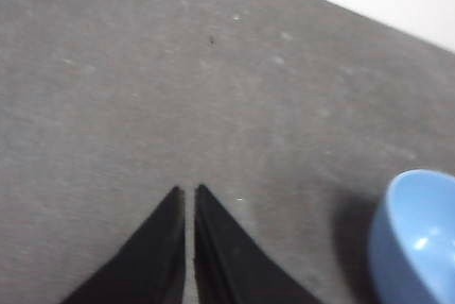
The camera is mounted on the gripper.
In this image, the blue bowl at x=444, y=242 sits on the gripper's right.
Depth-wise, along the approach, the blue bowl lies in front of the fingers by 15.9 centimeters.
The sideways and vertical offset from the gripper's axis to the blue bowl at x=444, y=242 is 16.7 centimeters right and 13.9 centimeters down.
